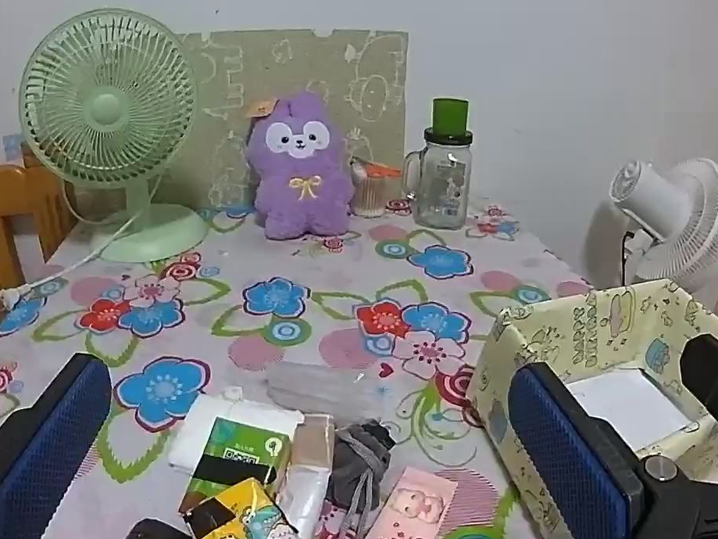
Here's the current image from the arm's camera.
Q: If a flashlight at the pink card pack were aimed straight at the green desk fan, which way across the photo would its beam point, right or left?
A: left
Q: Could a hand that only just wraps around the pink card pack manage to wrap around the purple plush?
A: no
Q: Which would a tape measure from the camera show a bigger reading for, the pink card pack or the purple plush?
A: the purple plush
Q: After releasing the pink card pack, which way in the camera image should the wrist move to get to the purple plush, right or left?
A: left
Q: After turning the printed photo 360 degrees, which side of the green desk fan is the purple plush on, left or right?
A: right
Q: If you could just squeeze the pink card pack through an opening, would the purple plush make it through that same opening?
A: no
